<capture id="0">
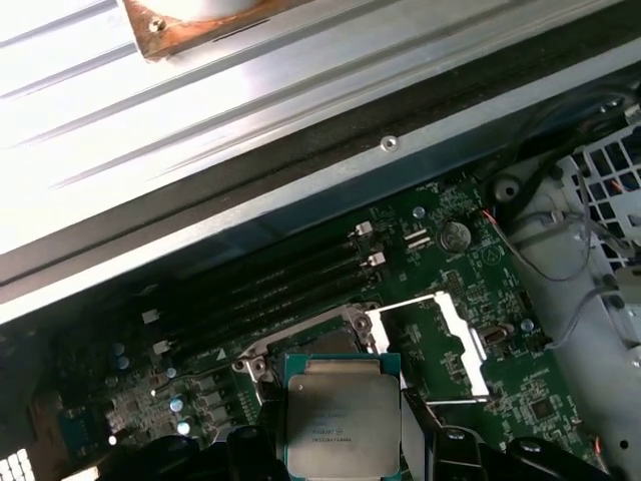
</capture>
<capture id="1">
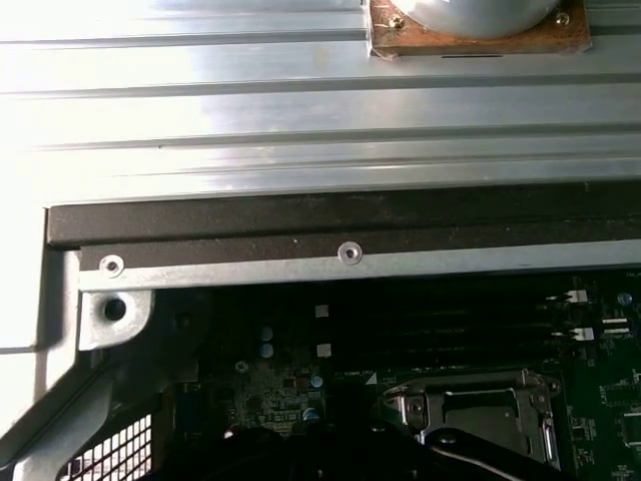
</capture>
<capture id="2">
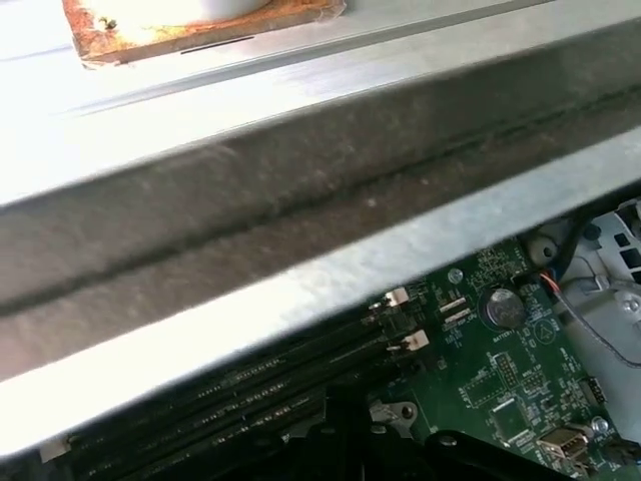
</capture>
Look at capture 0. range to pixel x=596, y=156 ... 23.7 cm
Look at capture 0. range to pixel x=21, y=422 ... 21.9 cm
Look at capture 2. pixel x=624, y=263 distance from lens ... 22.7 cm
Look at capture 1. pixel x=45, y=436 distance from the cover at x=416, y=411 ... 17.5 cm
